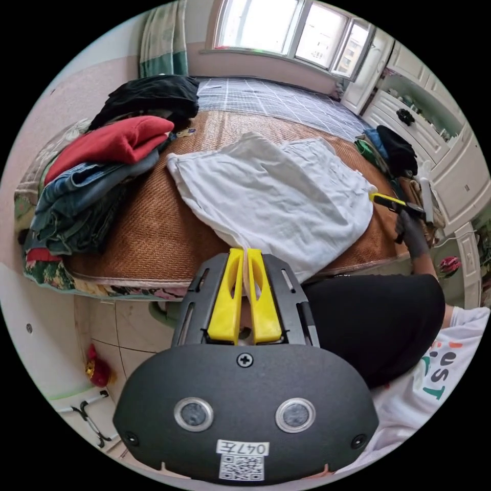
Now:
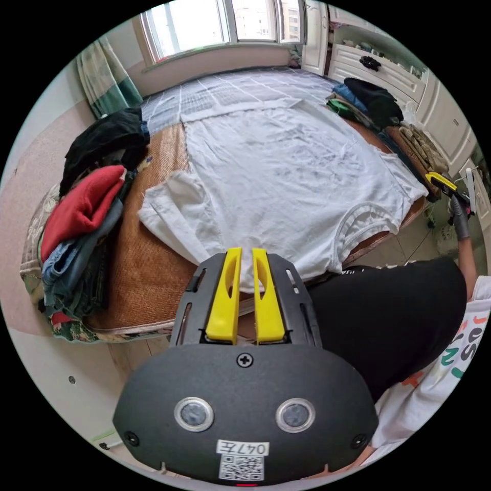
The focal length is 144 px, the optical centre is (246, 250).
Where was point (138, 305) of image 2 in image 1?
[147, 256]
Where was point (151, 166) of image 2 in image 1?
[194, 137]
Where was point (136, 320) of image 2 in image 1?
[138, 272]
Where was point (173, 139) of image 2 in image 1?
[218, 122]
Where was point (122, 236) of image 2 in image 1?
[149, 185]
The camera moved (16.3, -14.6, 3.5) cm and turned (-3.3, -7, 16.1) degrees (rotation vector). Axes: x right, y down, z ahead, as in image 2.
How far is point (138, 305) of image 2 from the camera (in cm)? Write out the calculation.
Match in image 1: (147, 256)
Lens distortion: too large to triangulate
Estimated depth ~ 50.2 cm
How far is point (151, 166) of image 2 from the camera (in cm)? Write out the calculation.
Match in image 1: (194, 137)
Lens distortion: too large to triangulate
Estimated depth ~ 76.5 cm
